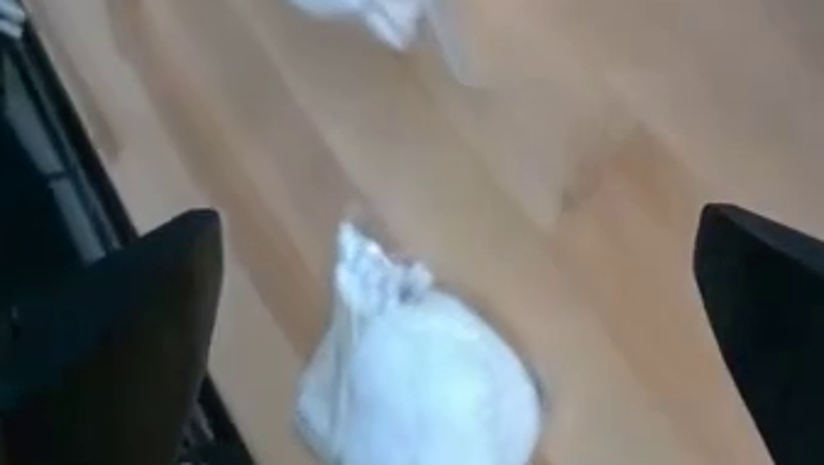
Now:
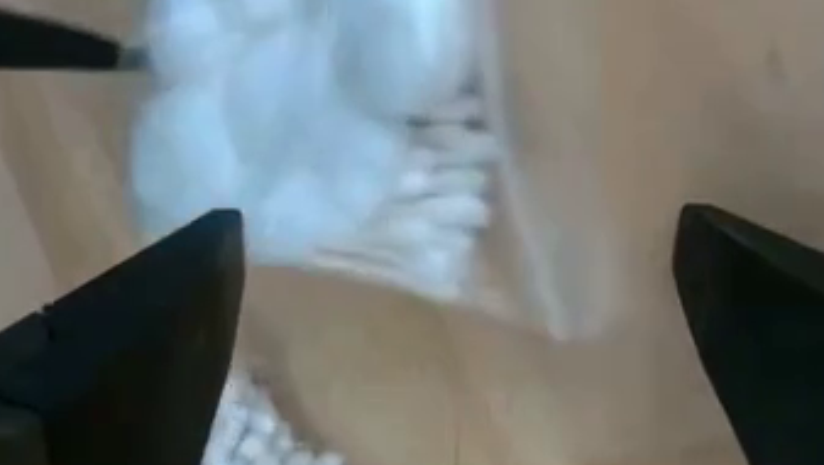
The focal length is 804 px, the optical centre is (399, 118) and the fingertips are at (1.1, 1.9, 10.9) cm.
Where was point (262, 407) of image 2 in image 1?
[368, 242]
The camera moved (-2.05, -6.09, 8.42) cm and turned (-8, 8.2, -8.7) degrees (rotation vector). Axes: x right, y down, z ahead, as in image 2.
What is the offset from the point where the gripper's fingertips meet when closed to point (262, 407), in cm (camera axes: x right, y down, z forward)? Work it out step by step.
Same point in image 1: (368, 242)
Lens distortion: small
Corrected for the turn = (368, 242) rotated by (8, -8.2, 8.7) degrees = (242, 115)
Parallax in y = 115 - 407 = -292 px
Pixels from centre = 115 - 118 = -3 px
Depth = (focal length * move down - pixels from centre * move ahead) / parallax = (804 * (-6.09) - (-3) * 8.42) / (-292) = (-4896.36 - (-25.26)) / (-292) = -4871.1 / (-292) = 16.7 cm
Right of the camera = (x - centre x) * depth / focal length = (262 - 399) * 16.7 / 804 = -2.8 cm
Down from the camera = (y - centre y) * depth / focal length = (407 - 118) * 16.7 / 804 = 6.0 cm
Offset = (right, down, depth) - fingertips = (-2.8, 6.0, 16.7) - (1.1, 1.9, 10.9) = (-3.9, 4.1, 5.8) cm
Between the fingers? no
